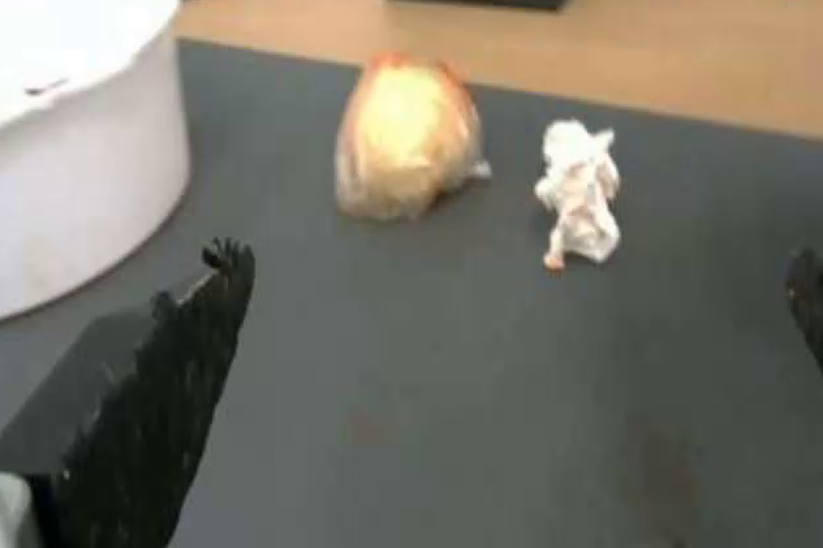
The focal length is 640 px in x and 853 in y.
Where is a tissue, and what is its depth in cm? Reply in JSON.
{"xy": [581, 189], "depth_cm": 31.9}
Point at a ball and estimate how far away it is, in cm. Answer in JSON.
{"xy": [405, 137], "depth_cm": 36.1}
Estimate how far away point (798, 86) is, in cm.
45.6
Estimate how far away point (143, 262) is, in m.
0.374
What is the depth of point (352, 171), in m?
0.369
